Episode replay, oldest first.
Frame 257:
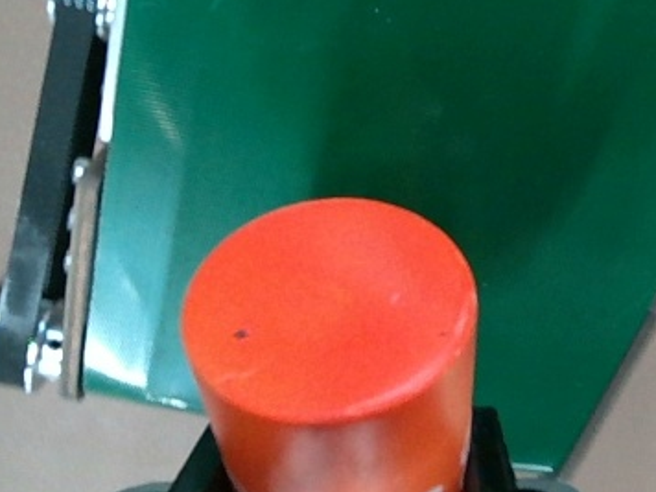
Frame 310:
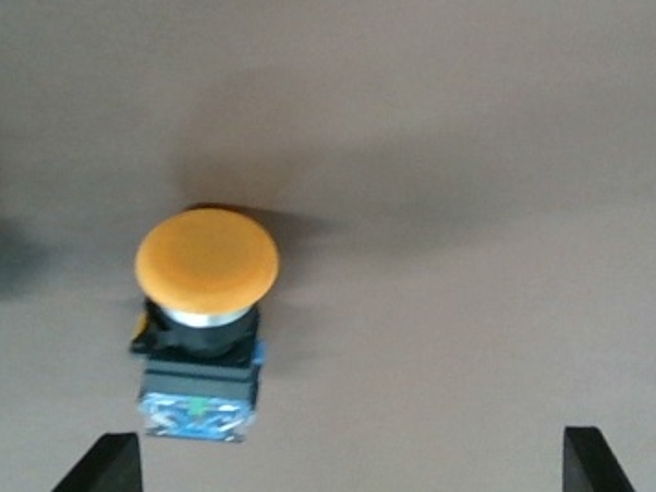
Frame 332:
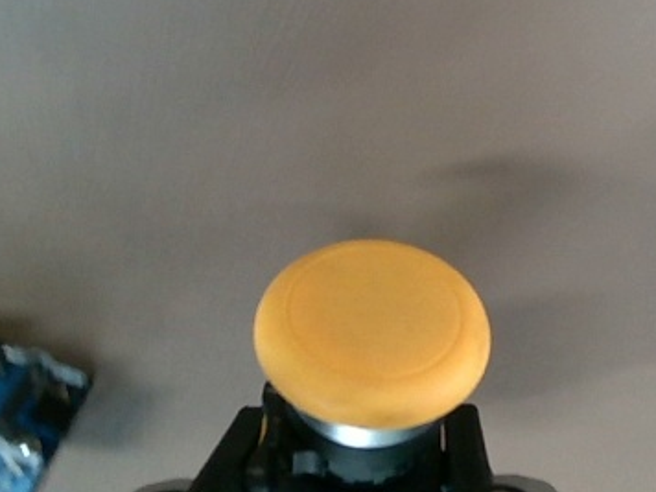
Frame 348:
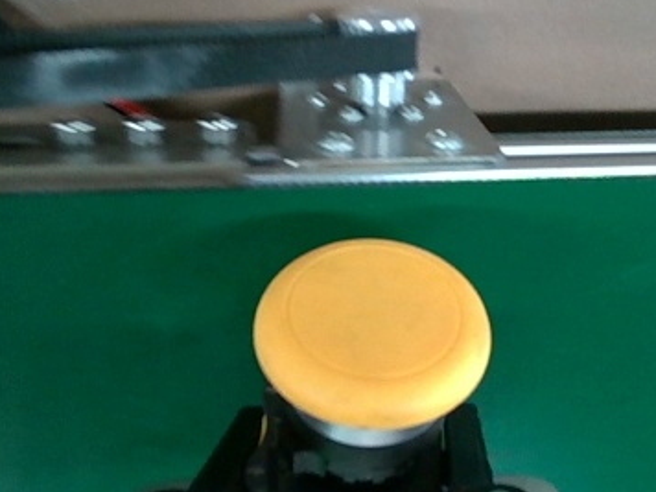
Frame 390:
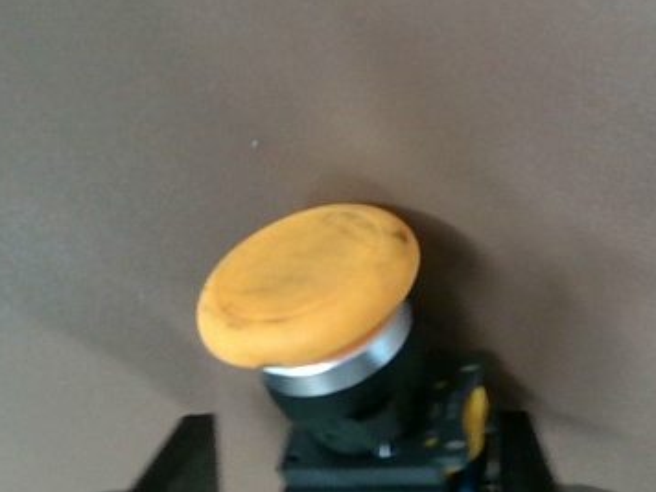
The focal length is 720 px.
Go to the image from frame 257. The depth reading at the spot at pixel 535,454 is 22.5cm.
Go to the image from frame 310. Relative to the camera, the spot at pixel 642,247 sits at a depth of 22.7cm.
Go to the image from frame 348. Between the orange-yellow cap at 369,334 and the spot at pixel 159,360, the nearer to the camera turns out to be the orange-yellow cap at 369,334.
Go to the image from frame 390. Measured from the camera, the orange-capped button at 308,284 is 11.9cm away.
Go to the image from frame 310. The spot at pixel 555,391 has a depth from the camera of 27.6cm.
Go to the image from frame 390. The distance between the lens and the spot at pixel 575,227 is 12.4cm.
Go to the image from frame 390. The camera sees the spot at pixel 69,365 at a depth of 18.4cm.
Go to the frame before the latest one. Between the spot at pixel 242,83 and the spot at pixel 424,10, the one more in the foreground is the spot at pixel 242,83.
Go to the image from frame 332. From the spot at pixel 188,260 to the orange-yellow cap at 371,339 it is 7.6cm.
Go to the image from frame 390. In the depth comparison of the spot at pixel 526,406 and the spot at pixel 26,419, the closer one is the spot at pixel 526,406.
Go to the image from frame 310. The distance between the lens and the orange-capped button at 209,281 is 20.4cm.
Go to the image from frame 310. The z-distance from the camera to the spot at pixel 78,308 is 25.1cm.
